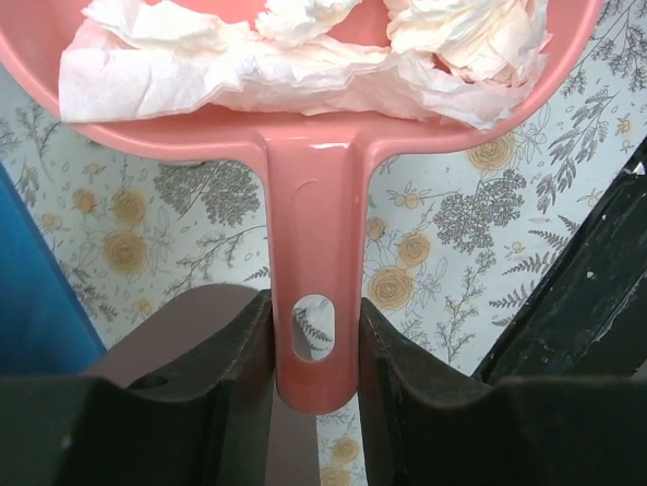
The z-distance from the camera to the spot at pixel (503, 91) is 0.10m.
From the viewpoint of this photo, the spot at pixel (300, 189) is 0.11m away.
The spot at pixel (486, 153) lies at roughly 0.36m from the camera.
The actual distance between the spot at pixel (396, 299) and the spot at pixel (503, 91) is close to 0.30m.
The spot at pixel (142, 270) lies at roughly 0.38m from the camera.
From the viewpoint of this photo, the spot at pixel (591, 318) is 0.39m away.
